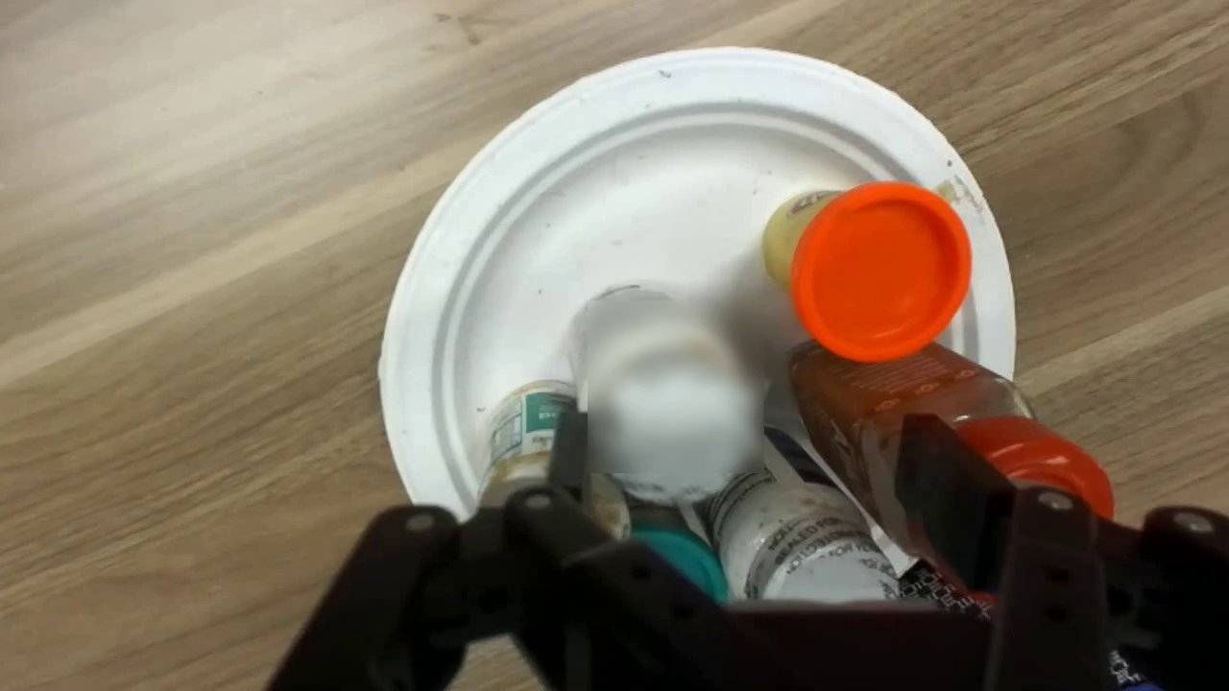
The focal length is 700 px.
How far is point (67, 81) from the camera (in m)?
0.215
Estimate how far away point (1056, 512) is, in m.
0.116
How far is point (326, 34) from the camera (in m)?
0.218
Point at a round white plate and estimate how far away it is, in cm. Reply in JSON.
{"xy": [625, 188], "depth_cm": 23.4}
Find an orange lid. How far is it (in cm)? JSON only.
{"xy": [880, 270], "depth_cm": 19.7}
